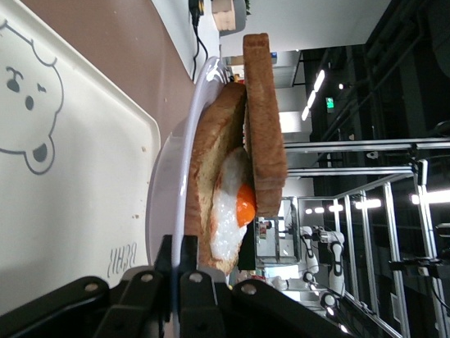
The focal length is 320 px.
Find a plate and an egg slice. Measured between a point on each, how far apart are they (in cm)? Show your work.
Plate: at (46, 153), depth ≈ 25.1 cm
Egg slice: at (234, 196), depth ≈ 20.2 cm
Offset in the image plane ≈ 14.6 cm
Depth offset = 25.1 − 20.2 = 4.9 cm
Distance = √(offset in the image plane² + depth offset²) = √(14.6² + 4.9²) = 15.4 cm
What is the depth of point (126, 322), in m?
0.086
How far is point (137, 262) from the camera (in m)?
0.427
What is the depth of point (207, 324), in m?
0.086
